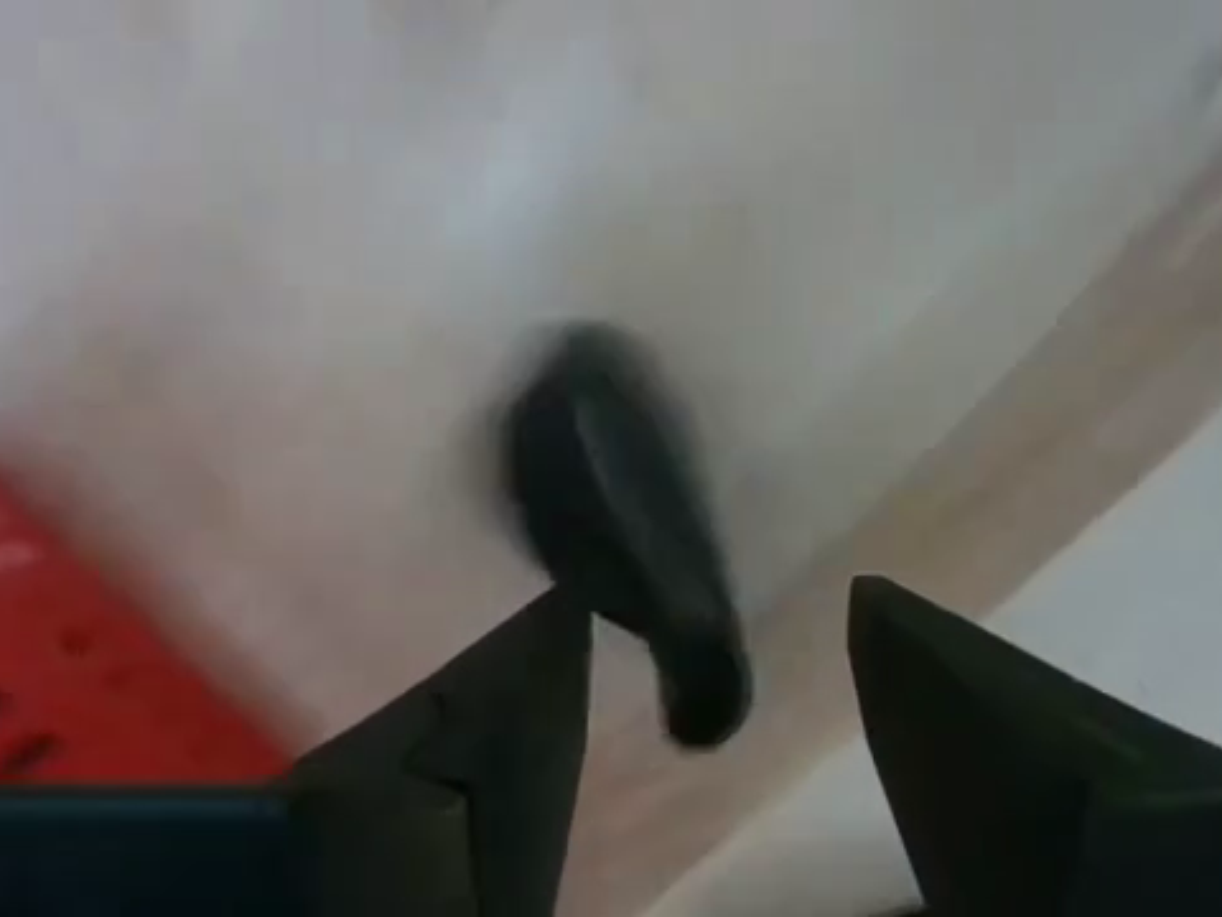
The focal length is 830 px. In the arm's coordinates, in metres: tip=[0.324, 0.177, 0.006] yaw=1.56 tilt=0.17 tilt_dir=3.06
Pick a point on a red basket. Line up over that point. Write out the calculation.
Red basket: pixel (47, 663)
Going straight down, the gripper lands at: (727, 598)
Error right in the image: about -0.091 m
Error up in the image: about -0.006 m
Image right, in the arm's axes = (cos(yaw), sin(yaw)) = (cos(1.56), sin(1.56)) = (0.011, 1.000)
Image up, in the arm's axes = (-sin(yaw), cos(yaw)) = (-1.000, 0.011)
Move = error right * image right + error up * image up = -0.091 * (0.011, 1.000) + (-0.006) * (-1.000, 0.011) = (0.005, -0.091) m
Goal = tip + move = (0.324, 0.177) + (0.005, -0.091) = (0.329, 0.086) m
Distance to move = sqrt(0.005^2 + (-0.091)^2) = 0.091 m
Lined up to begin with (within 0.02 m)? 0.091 >= 0.02, so no
